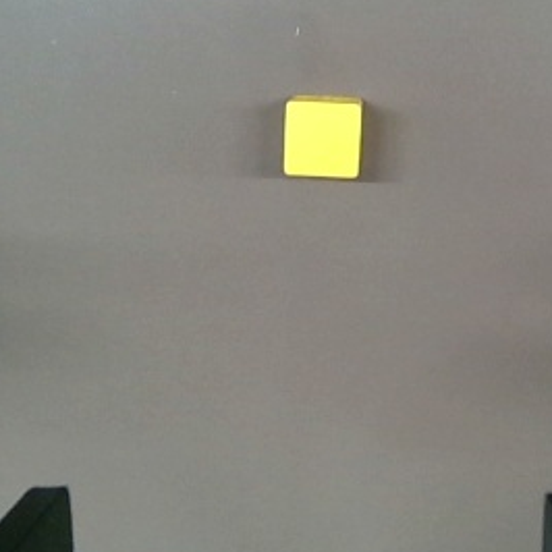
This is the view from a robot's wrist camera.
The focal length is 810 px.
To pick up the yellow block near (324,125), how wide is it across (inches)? About 2 in
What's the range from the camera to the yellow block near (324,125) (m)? About 0.53 m
